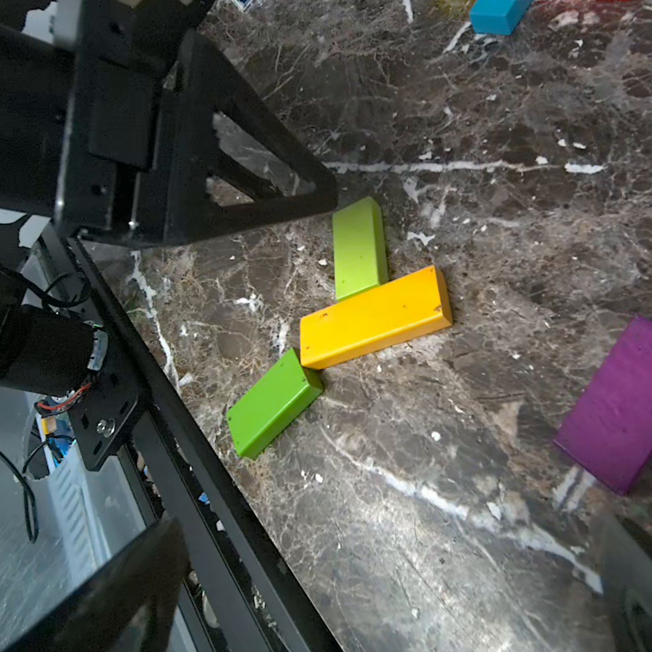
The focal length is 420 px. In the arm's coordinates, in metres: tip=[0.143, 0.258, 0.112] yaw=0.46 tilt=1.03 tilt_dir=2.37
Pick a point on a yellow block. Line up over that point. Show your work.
Yellow block: pixel (403, 310)
Spot straight below the gripper: (508, 536)
Error right in the picture ≈ -0.037 m
Error up in the picture ≈ 0.099 m
Picture right, in the arm's axes = (cos(yaw), sin(yaw)) = (cos(0.46), sin(0.46)) = (0.896, 0.444)
Picture up, in the arm's axes = (-sin(yaw), cos(yaw)) = (-0.444, 0.896)
Move = error right × picture right + error up × picture up = -0.037 × (0.896, 0.444) + 0.099 × (-0.444, 0.896) = (-0.077, 0.072) m
New position = tip + move = (0.143, 0.258) + (-0.077, 0.072) = (0.066, 0.330) m
Length of the move = √((-0.077)² + 0.072²) = 0.105 m
Lined up to begin with (within 0.02 m)? 0.105 ≥ 0.02, so no
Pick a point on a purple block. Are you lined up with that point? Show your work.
Purple block: pixel (650, 373)
Spot straight below the gripper: (508, 536)
Error right in the picture ≈ 0.065 m
Error up in the picture ≈ 0.052 m
Picture right, in the arm's axes = (cos(yaw), sin(yaw)) = (cos(0.46), sin(0.46)) = (0.896, 0.444)
Picture up, in the arm's axes = (-sin(yaw), cos(yaw)) = (-0.444, 0.896)
Move = error right × picture right + error up × picture up = 0.065 × (0.896, 0.444) + 0.052 × (-0.444, 0.896) = (0.035, 0.075) m
New position = tip + move = (0.143, 0.258) + (0.035, 0.075) = (0.178, 0.333) m
Length of the move = √(0.035² + 0.075²) = 0.083 m
Lined up (within 0.02 m)? 0.083 ≥ 0.02, so no
